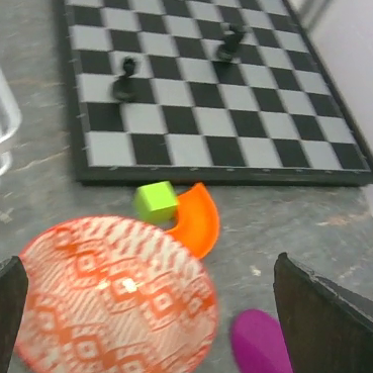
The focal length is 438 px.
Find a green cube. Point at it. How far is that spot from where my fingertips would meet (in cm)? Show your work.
Where the fingertips would meet: pixel (148, 267), depth ≈ 15.0 cm
Green cube: pixel (157, 201), depth ≈ 34.2 cm
Forward = object depth − fingertip depth = 34.2 − 15.0 = 19.2 cm
Right of the fingertips ≈ 0.4 cm
Down from the fingertips ≈ -2.9 cm
Straight-line distance = √(forward² + right² + down²) = √(19.2² + 0.4² + (-2.9)²) = 19.4 cm
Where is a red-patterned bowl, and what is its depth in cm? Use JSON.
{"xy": [116, 307], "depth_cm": 28.4}
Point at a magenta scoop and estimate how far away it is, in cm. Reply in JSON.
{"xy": [269, 368], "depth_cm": 30.1}
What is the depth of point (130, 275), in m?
0.291
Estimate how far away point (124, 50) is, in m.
0.435
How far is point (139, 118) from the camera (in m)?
0.389
